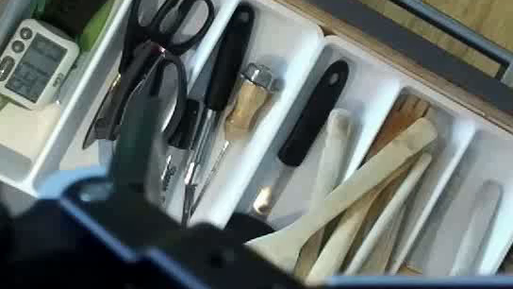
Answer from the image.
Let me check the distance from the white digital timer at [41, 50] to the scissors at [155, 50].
110 mm
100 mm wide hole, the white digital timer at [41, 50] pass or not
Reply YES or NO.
YES
